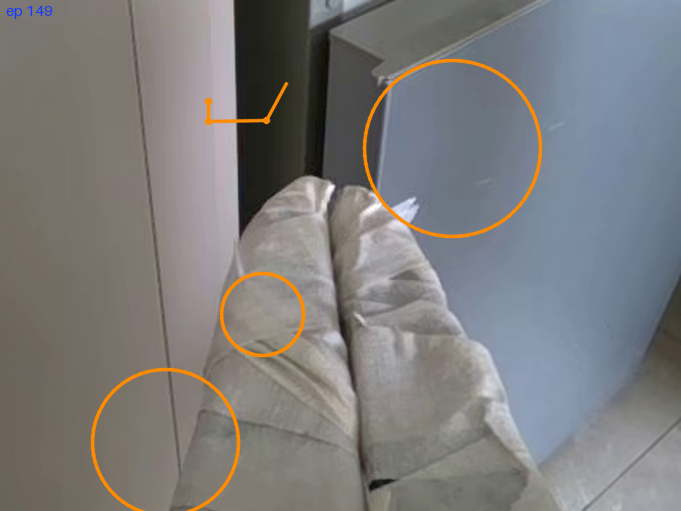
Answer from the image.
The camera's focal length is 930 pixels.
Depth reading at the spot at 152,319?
61.6 cm
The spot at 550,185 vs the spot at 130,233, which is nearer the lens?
the spot at 130,233
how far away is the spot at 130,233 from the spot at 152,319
8.3 cm
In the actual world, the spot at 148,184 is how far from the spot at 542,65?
26.6 cm
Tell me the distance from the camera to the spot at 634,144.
82.1 cm
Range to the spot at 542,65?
62.1 cm
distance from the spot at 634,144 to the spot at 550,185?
12.6 cm
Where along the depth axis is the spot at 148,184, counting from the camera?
54.3 cm
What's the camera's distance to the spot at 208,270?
63.5 cm
